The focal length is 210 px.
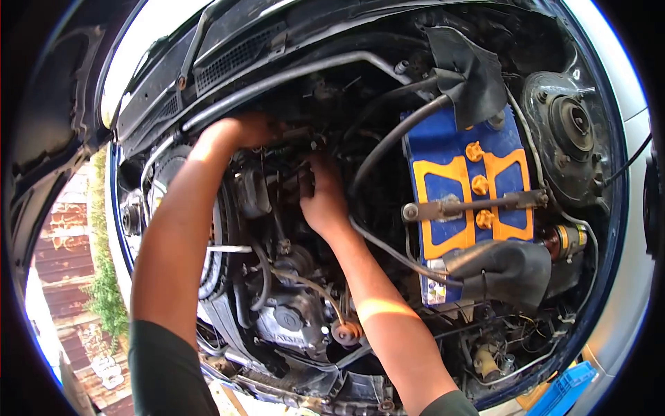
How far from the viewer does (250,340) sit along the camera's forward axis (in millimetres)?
370

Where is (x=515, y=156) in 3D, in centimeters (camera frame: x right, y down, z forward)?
(22.9, -6.5, 19.3)

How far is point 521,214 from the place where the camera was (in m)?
0.193

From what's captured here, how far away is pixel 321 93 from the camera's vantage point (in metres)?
0.356

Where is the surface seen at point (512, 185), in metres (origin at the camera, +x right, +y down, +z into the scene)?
(0.222, -0.027, 0.198)

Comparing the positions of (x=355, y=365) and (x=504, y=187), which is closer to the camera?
(x=504, y=187)

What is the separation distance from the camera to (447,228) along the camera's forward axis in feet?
0.749

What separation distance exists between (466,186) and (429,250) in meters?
0.089

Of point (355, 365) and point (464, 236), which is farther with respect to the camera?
point (355, 365)

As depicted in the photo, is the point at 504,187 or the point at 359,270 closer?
the point at 504,187

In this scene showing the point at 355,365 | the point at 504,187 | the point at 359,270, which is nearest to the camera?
the point at 504,187

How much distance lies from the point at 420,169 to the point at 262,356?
0.504 meters

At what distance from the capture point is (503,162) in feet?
0.659

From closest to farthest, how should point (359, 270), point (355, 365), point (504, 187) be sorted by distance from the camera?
point (504, 187) < point (359, 270) < point (355, 365)

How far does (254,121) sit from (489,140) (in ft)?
1.117

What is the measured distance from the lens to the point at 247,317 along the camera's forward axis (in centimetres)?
32.9

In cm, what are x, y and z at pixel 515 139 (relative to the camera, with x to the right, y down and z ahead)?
(23.6, -8.9, 19.4)

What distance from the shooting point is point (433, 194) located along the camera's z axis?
0.233 meters

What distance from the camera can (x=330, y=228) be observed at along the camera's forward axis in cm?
32.3

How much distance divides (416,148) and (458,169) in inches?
2.31

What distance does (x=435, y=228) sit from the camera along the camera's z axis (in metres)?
0.233

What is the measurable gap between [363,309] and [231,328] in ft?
0.922

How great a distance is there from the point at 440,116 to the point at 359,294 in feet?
0.885
